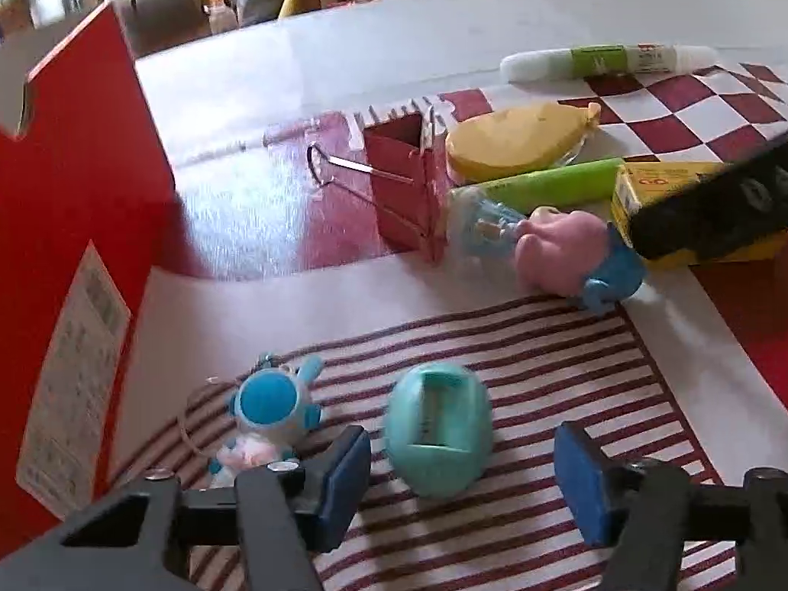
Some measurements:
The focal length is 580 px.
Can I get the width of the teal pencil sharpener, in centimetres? 2.9cm
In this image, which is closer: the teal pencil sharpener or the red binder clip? The teal pencil sharpener
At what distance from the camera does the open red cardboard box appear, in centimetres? 12.2cm
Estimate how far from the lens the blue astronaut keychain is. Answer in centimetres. 15.9cm
